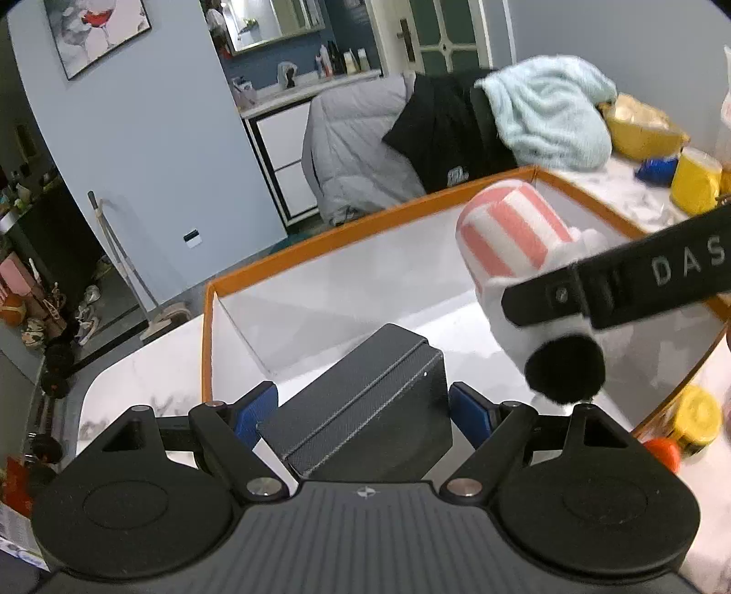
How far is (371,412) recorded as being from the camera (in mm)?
109

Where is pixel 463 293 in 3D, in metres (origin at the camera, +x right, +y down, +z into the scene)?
(0.096, -0.012, 0.323)

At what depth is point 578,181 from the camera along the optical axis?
440 millimetres

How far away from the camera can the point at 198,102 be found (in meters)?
1.19

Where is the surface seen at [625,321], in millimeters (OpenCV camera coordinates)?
(69, 4, 72)

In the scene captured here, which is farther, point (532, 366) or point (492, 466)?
point (532, 366)

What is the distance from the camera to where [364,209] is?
790mm

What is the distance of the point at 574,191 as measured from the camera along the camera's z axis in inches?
8.90

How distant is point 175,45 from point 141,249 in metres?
1.00

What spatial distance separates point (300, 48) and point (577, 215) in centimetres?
216.1

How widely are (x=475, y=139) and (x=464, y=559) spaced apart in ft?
2.13

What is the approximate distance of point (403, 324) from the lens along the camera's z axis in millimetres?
313

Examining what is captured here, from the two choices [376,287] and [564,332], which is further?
[376,287]

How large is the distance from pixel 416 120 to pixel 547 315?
2.206 feet

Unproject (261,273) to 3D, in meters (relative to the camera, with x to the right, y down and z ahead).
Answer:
(-0.076, -0.023, 0.240)

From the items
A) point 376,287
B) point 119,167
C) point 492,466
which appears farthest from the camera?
point 119,167

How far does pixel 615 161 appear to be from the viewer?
0.47 meters

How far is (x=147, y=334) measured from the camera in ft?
4.79

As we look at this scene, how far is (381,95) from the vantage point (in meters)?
0.68

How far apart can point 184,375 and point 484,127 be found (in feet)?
1.96

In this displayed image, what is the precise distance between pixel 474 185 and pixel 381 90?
0.59 metres

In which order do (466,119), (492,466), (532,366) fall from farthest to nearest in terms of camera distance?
1. (466,119)
2. (532,366)
3. (492,466)

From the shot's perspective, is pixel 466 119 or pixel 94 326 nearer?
pixel 466 119
